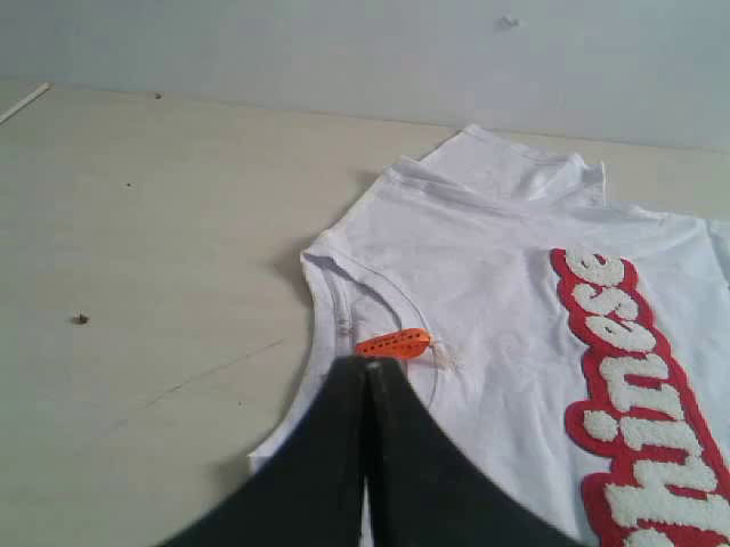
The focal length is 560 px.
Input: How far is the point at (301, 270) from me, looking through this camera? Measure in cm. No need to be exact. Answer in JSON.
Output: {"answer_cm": 43}
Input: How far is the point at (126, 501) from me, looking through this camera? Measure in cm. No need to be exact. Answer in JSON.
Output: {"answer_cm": 27}
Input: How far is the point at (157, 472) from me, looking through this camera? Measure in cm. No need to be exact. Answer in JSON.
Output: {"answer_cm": 28}
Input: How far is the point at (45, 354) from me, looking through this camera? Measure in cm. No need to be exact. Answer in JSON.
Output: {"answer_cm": 34}
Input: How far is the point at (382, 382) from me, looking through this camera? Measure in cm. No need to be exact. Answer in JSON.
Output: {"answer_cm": 10}
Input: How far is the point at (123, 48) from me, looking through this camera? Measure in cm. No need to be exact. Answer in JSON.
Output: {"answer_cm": 64}
